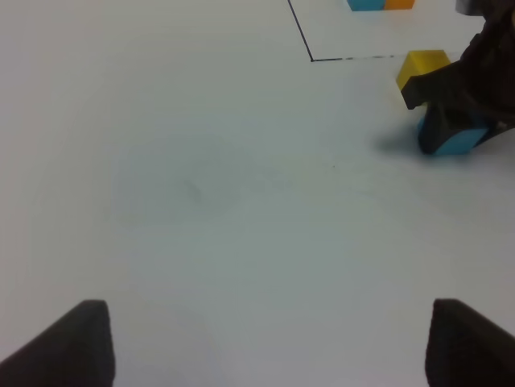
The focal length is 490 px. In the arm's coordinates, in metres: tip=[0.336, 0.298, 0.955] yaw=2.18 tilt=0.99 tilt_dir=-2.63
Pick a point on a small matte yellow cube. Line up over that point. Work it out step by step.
Small matte yellow cube: at (421, 62)
Going straight down, the gripper lands: below the image
Gap right in the image: about 0.188 m
Gap up in the image: about 0.336 m
Image right, in the arm's axes = (cos(yaw), sin(yaw)) = (cos(2.18), sin(2.18)) = (-0.572, 0.820)
Image up, in the arm's axes = (-sin(yaw), cos(yaw)) = (-0.820, -0.572)
Move = gap right * image right + gap up * image up = 0.188 * (-0.572, 0.820) + 0.336 * (-0.820, -0.572) = (-0.383, -0.038) m
Target = tip + move = (0.336, 0.298) + (-0.383, -0.038) = (-0.047, 0.260) m
Length of the move = sqrt((-0.383)^2 + (-0.038)^2) = 0.385 m
Already lined up (within 0.02 m)? 0.385 >= 0.02, so no
